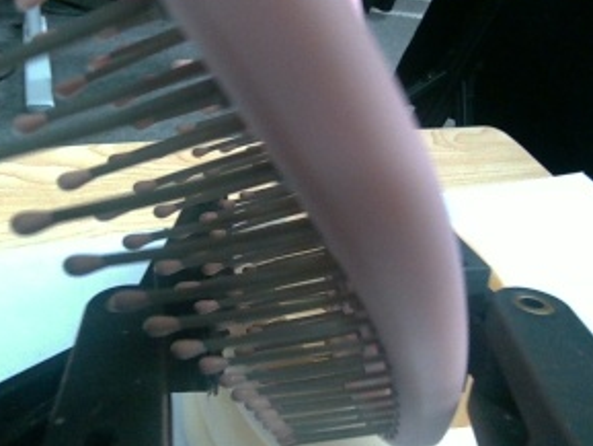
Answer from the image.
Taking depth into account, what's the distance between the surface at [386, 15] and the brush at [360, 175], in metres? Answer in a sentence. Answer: The distance from the surface at [386, 15] to the brush at [360, 175] is 2.597 metres.
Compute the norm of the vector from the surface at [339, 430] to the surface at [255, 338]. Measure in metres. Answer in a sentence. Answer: The surface at [339, 430] and the surface at [255, 338] sit about 0.029 metres from each other.
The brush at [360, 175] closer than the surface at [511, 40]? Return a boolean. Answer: True
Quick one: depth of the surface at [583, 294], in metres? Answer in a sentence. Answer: In camera coordinates, the surface at [583, 294] has a depth of 0.316 metres.
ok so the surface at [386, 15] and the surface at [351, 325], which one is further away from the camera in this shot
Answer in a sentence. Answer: Between the surface at [386, 15] and the surface at [351, 325], the object deeper in the scene is the surface at [386, 15].
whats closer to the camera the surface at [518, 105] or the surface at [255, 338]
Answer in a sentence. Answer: Of the surface at [518, 105] and the surface at [255, 338], nearest the camera position is the surface at [255, 338].
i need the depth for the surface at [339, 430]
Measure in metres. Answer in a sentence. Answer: Looking through the camera, the surface at [339, 430] is about 0.086 metres away.
